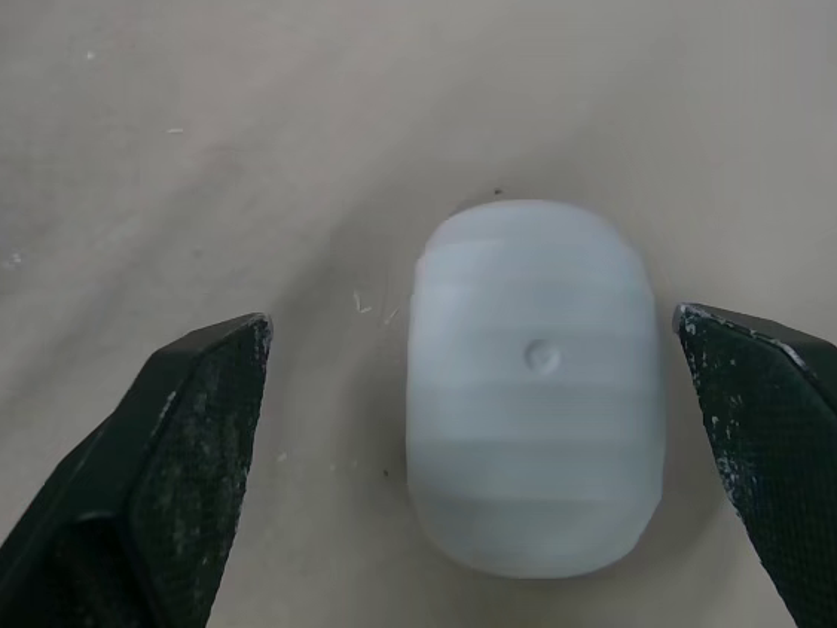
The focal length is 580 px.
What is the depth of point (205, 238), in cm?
11.6
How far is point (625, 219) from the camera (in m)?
0.11
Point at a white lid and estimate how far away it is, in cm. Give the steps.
Location: (534, 390)
Opposite edges: (535, 200), (535, 578)
Size in pixels = 578 − 200 = 378 px
Actual size ≈ 5.9 cm
Distance = focal length × actual size / size in pixels = 580 × 5.9 / 378 = 9.1 cm
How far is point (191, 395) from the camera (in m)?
0.07
